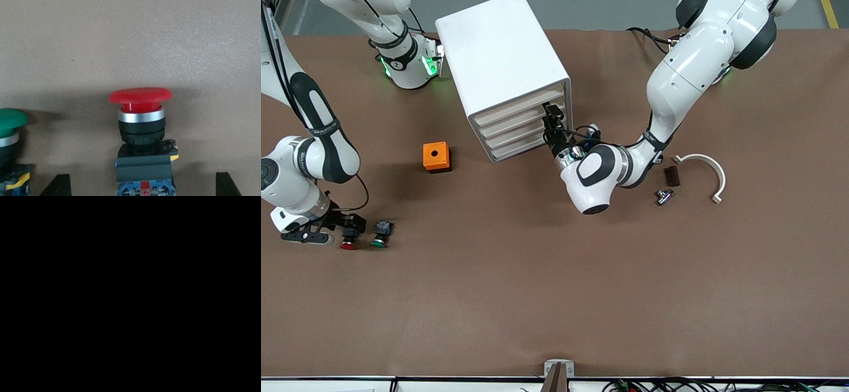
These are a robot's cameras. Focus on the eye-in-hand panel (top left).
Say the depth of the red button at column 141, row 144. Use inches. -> 6.2
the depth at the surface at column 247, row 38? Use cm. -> 16.3
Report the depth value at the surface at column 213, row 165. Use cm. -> 17.3
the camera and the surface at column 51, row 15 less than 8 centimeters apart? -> no
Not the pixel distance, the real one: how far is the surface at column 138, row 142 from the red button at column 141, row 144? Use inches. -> 0.1
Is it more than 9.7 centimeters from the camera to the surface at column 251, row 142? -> yes
